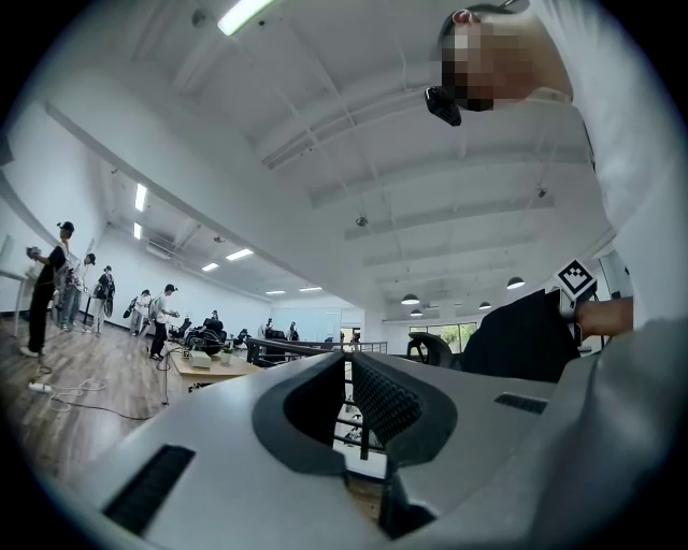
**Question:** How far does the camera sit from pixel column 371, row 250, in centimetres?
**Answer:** ~481.8 cm.

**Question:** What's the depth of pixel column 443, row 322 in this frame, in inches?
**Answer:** ~219.5 in.

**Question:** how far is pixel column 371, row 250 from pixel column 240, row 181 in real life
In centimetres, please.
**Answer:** ~381.1 cm.

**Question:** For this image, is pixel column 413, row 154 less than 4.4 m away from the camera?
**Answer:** Yes.

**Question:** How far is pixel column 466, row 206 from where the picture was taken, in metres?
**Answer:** ~2.942 m.

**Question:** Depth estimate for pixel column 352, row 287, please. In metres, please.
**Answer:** ~4.565 m.

